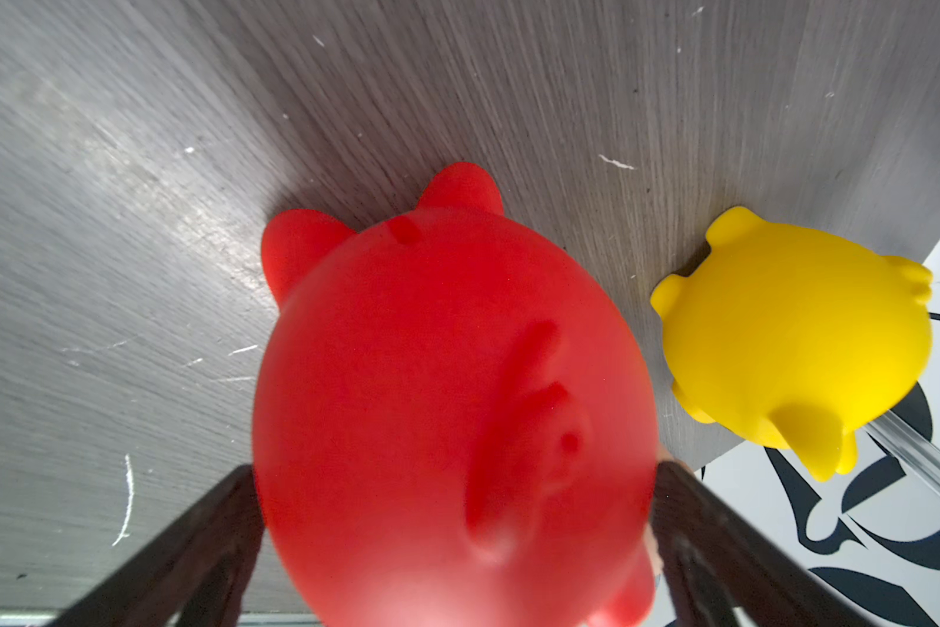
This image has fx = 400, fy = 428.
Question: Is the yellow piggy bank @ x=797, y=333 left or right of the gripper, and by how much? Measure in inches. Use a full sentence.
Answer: The TCP must translate sideways to align with the yellow piggy bank @ x=797, y=333, by 6 in right.

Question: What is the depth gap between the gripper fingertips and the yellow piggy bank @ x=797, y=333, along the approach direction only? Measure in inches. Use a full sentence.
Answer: In the gripper's forward direction, the gap from the tips to the yellow piggy bank @ x=797, y=333 measures 3 in.

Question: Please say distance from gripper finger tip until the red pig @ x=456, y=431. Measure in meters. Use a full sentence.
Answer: The gap from the gripper tips to the red pig @ x=456, y=431 is around 0.03 m.

